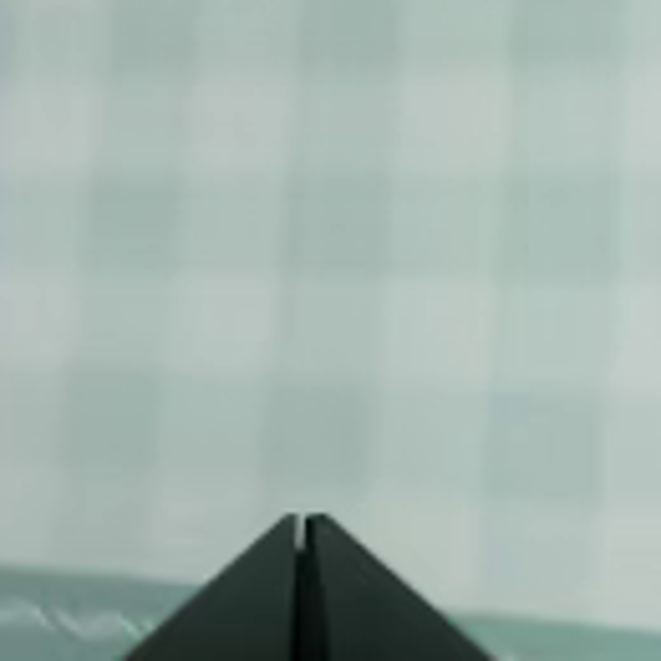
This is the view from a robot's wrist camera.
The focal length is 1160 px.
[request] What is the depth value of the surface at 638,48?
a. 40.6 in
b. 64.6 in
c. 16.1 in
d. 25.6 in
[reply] c
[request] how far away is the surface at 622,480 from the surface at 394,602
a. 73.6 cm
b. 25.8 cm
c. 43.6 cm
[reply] b
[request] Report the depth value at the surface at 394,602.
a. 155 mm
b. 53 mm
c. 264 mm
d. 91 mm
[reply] a
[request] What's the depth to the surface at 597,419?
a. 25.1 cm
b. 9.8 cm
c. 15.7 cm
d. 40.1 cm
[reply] d
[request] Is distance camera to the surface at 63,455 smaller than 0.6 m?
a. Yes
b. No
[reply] a
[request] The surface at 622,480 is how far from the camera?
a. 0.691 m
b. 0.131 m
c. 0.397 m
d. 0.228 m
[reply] c
